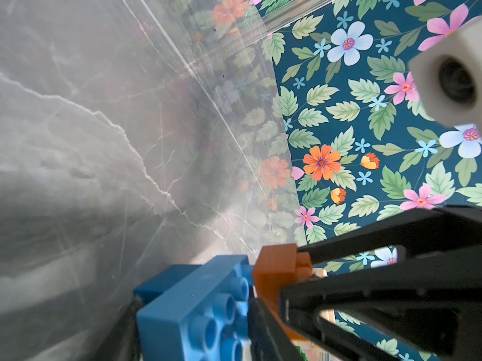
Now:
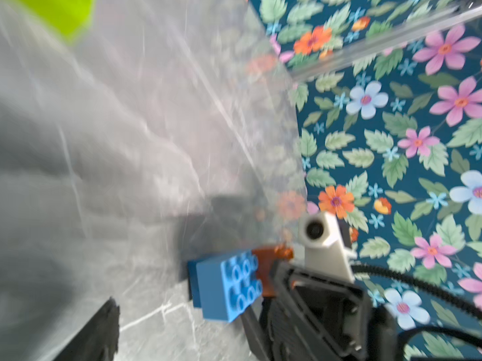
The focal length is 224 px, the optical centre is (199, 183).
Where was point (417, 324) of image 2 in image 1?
hidden
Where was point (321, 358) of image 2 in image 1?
on the gripper
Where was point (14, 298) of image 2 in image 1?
out of view
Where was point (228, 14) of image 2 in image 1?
out of view
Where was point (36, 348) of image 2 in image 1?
out of view
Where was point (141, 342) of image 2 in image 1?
out of view
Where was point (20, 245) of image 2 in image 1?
out of view
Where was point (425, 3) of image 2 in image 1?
out of view
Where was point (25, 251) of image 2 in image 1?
out of view
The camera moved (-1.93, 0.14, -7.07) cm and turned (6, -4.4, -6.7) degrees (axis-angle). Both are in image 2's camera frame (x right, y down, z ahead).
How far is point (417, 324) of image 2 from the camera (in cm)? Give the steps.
In image 1: hidden, so can't triangulate
Depth by eye ~ 55.0 cm
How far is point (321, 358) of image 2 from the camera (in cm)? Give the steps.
In image 1: it moves with the camera, so can't triangulate
Depth by eye ~ 7.5 cm
